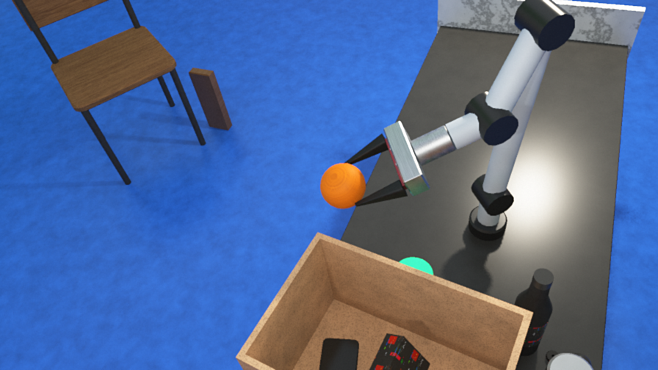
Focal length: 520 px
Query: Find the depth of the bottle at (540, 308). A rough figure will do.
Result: ~0.86 m
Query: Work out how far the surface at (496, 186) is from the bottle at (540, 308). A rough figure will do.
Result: ~0.27 m
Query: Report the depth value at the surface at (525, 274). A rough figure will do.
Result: ~1.09 m
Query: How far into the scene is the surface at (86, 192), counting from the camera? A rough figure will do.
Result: ~2.36 m
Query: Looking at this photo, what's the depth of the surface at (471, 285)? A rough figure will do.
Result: ~1.08 m
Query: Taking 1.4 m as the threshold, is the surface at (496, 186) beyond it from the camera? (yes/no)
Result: no
